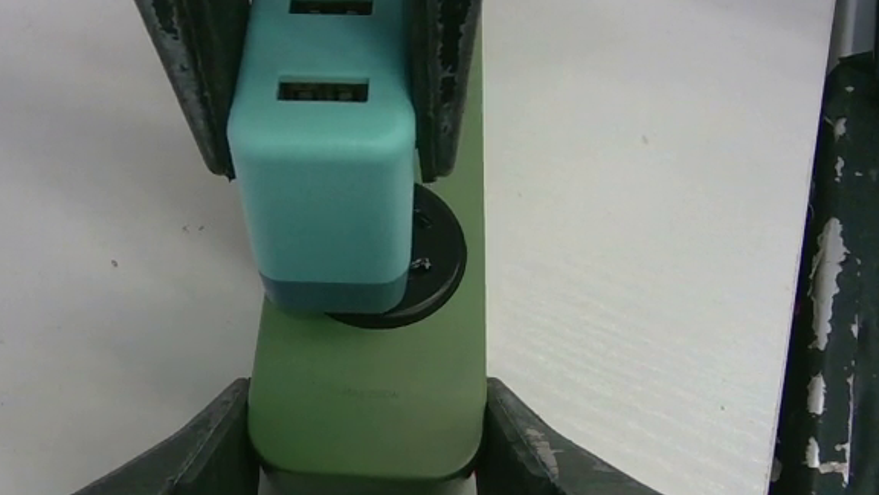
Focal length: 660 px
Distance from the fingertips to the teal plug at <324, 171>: 2.8 inches.
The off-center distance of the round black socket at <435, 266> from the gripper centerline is 0.5 inches to the right.
